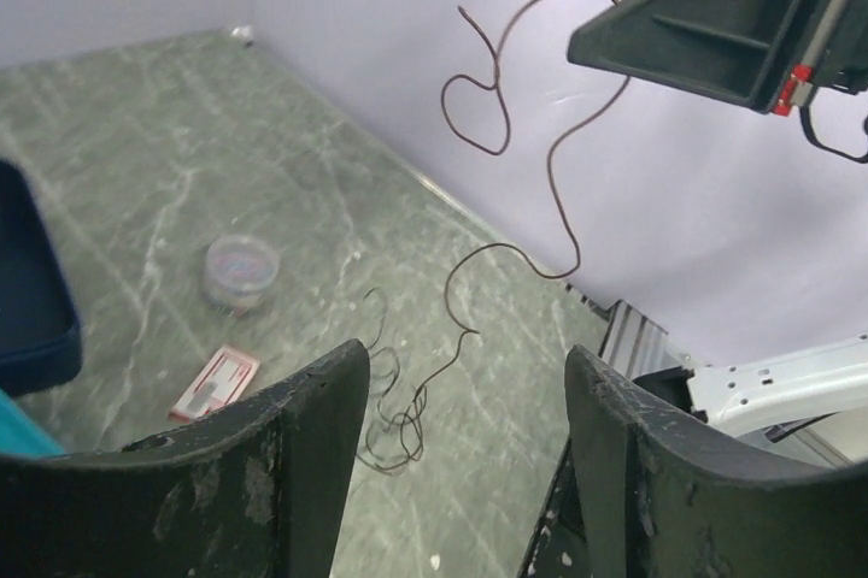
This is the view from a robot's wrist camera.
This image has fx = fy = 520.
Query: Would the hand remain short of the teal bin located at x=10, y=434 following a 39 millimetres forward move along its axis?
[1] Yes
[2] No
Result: 1
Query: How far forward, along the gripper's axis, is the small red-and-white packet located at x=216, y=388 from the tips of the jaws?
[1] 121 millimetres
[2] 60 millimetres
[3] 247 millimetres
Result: 1
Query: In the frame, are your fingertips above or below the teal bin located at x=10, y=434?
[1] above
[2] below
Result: 1
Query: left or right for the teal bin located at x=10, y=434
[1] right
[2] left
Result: 2
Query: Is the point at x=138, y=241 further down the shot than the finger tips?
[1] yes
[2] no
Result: 2
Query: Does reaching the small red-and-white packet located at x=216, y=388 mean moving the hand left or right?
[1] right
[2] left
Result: 2
